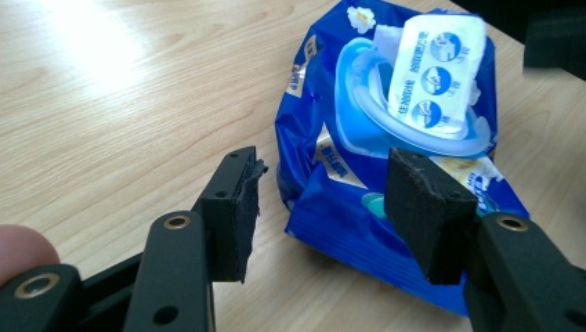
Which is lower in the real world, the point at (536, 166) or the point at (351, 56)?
It's the point at (536, 166).
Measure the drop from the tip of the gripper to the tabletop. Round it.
The tips are 0.05 m up.
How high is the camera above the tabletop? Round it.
It's 0.14 m up.
